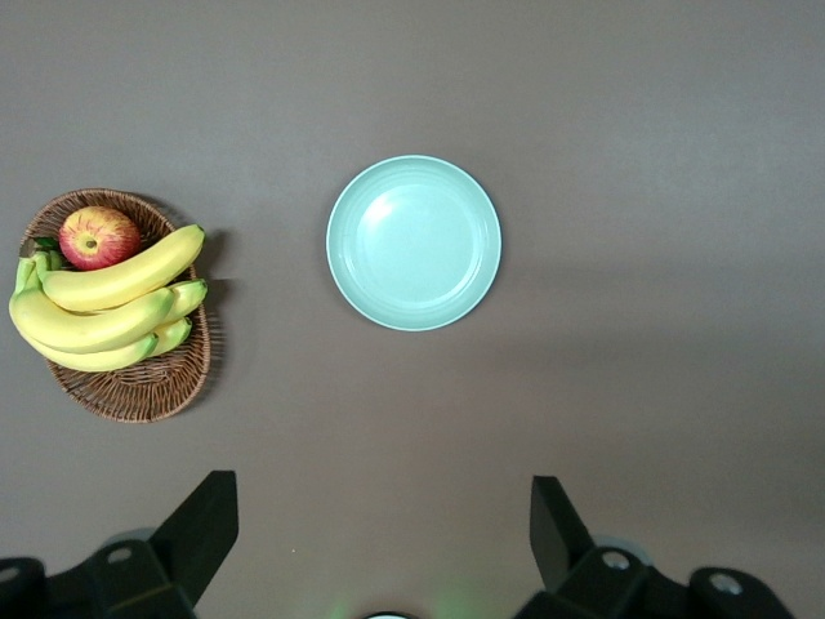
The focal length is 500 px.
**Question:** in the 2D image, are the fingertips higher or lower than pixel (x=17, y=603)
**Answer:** higher

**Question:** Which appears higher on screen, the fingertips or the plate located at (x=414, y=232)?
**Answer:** the plate located at (x=414, y=232)

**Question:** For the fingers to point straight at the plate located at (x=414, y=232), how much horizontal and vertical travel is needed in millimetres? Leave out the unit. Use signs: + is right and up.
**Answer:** [7, 121]

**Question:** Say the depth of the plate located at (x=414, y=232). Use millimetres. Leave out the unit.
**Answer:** 582

